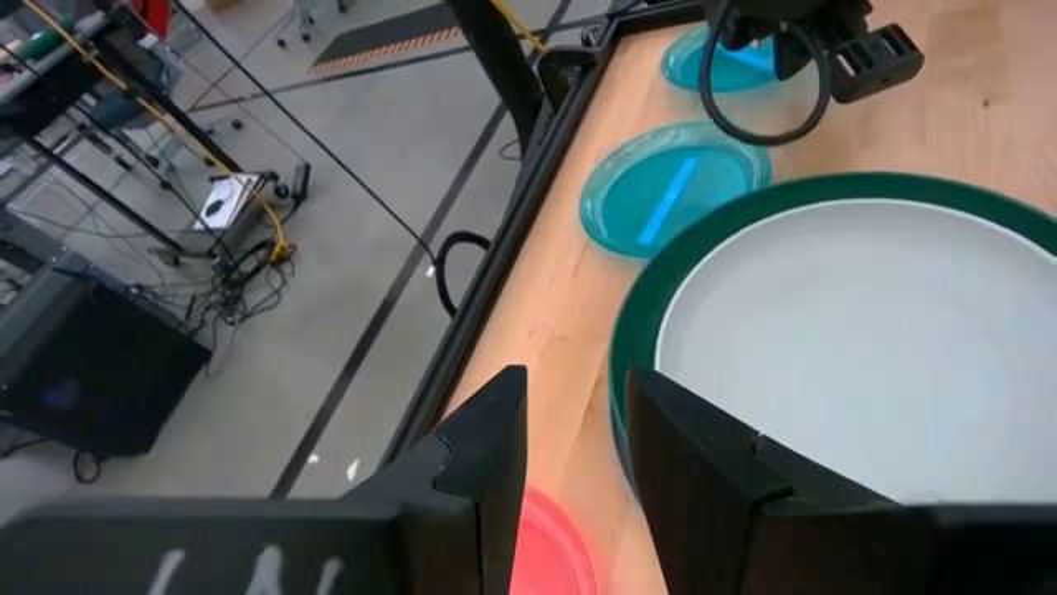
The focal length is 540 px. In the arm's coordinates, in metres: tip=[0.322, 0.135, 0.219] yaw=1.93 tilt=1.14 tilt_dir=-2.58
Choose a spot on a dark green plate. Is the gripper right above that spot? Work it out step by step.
Dark green plate: pixel (633, 349)
Where the gripper would land: below the image
Gap right in the image ≈ -0.021 m
Gap up in the image ≈ 0.144 m
Image right, in the arm's axes = (cos(yaw), sin(yaw)) = (cos(1.93), sin(1.93)) = (-0.352, 0.936)
Image up, in the arm's axes = (-sin(yaw), cos(yaw)) = (-0.936, -0.352)
Move = gap right * image right + gap up * image up = -0.021 * (-0.352, 0.936) + 0.144 * (-0.936, -0.352) = (-0.127, -0.070) m
Goal = tip + move = (0.322, 0.135) + (-0.127, -0.070) = (0.195, 0.065) m
Length of the move = sqrt((-0.127)^2 + (-0.070)^2) = 0.145 m
Lined up (within 0.02 m)? 0.145 >= 0.02, so no
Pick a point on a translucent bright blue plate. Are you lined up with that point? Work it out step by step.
Translucent bright blue plate: pixel (681, 171)
Where the gripper would land: below the image
Gap right in the image ≈ 0.040 m
Gap up in the image ≈ 0.339 m
Image right, in the arm's axes = (cos(yaw), sin(yaw)) = (cos(1.93), sin(1.93)) = (-0.352, 0.936)
Image up, in the arm's axes = (-sin(yaw), cos(yaw)) = (-0.936, -0.352)
Move = gap right * image right + gap up * image up = 0.040 * (-0.352, 0.936) + 0.339 * (-0.936, -0.352) = (-0.331, -0.082) m
Goal = tip + move = (0.322, 0.135) + (-0.331, -0.082) = (-0.009, 0.053) m
Length of the move = sqrt((-0.331)^2 + (-0.082)^2) = 0.341 m
Lined up (within 0.02 m)? 0.341 >= 0.02, so no
